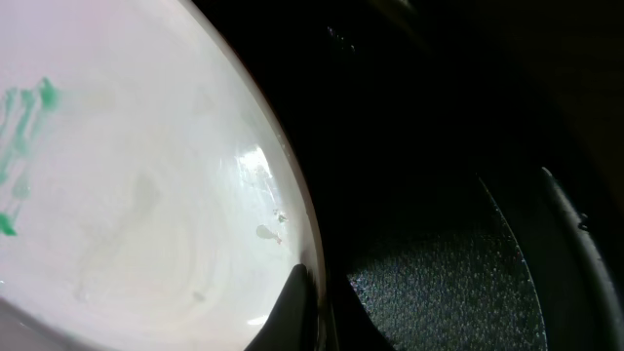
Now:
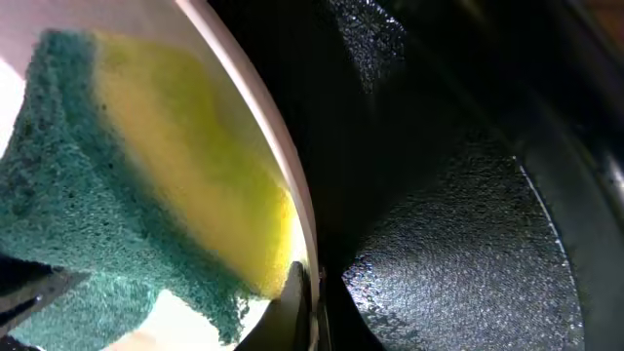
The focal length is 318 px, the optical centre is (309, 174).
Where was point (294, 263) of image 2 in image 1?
moved
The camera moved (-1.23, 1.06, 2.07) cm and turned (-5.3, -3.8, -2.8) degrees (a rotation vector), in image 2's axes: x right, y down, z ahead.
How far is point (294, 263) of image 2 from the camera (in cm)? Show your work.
Match in image 1: it moved, so can't triangulate
Estimated depth ≈ 8.9 cm
